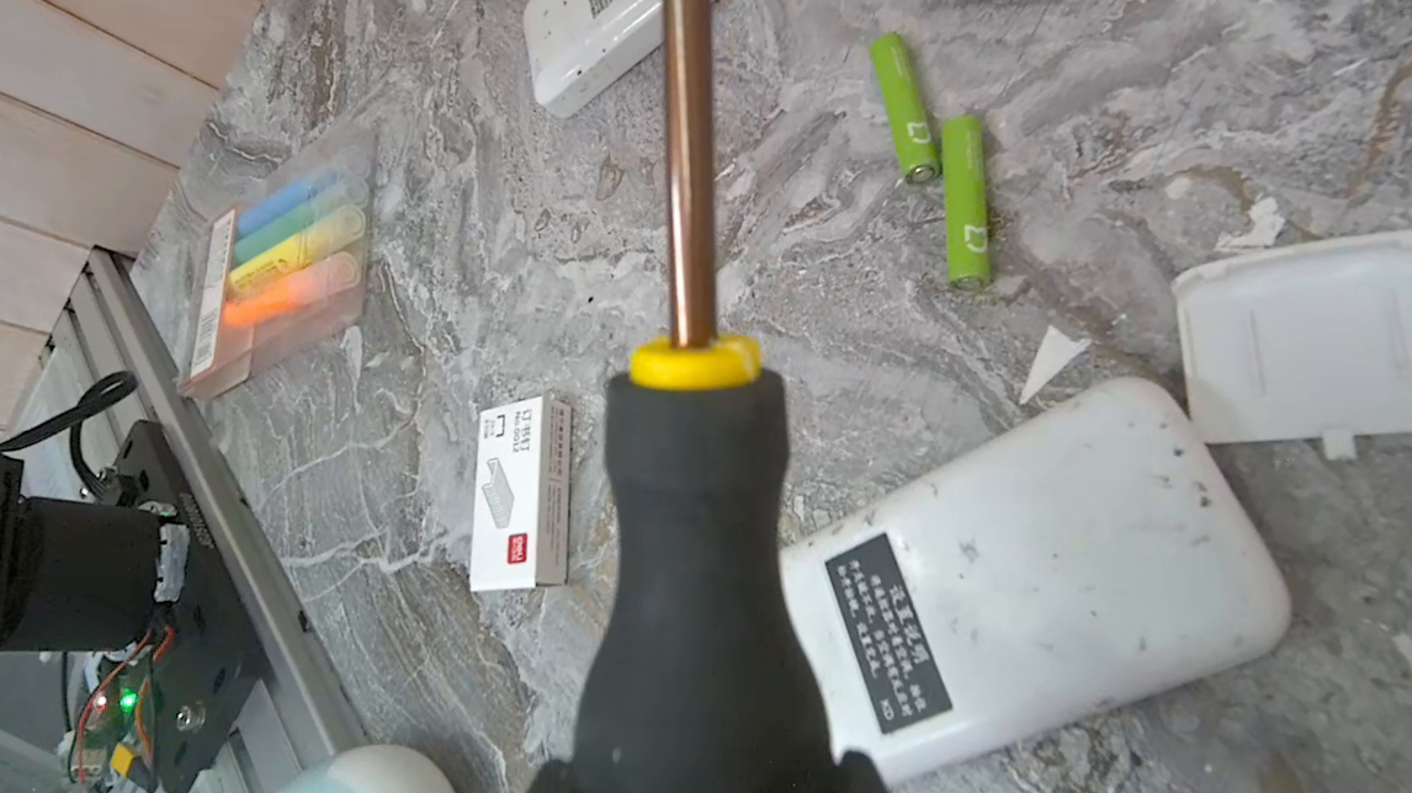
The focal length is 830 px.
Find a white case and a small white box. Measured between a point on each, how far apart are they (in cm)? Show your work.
White case: pixel (1108, 528), depth ≈ 16.6 cm
Small white box: pixel (519, 489), depth ≈ 26.8 cm
Offset in the image plane ≈ 14.1 cm
Depth offset = 26.8 - 16.6 = 10.2 cm
Straight-line distance = sqrt(offset in the image plane^2 + depth offset^2) = sqrt(14.1^2 + 10.2^2) = 17.4 cm
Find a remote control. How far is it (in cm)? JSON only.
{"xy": [596, 5], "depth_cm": 30.8}
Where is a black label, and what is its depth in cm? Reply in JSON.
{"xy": [892, 631], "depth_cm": 18.5}
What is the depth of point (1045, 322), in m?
0.201
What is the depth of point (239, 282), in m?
0.424
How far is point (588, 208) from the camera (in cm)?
30.8
